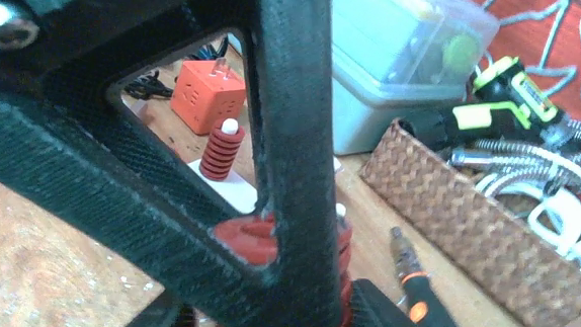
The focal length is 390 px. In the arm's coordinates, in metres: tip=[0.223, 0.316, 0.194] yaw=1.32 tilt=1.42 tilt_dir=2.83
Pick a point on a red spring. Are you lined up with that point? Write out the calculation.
Red spring: pixel (226, 136)
Where the gripper would land if it went straight down: (272, 299)
Offset right in the image ≈ -0.001 m
Offset up in the image ≈ 0.238 m
Image right, in the arm's axes = (cos(yaw), sin(yaw)) = (cos(1.32), sin(1.32)) = (0.248, 0.969)
Image up, in the arm's axes = (-sin(yaw), cos(yaw)) = (-0.969, 0.248)
Move = offset right * image right + offset up * image up = -0.001 * (0.248, 0.969) + 0.238 * (-0.969, 0.248) = (-0.231, 0.058) m
New position = tip + move = (0.223, 0.316) + (-0.231, 0.058) = (-0.008, 0.374) m
Length of the move = sqrt((-0.231)^2 + 0.058^2) = 0.238 m
Lined up (within 0.02 m)? 0.238 >= 0.02, so no
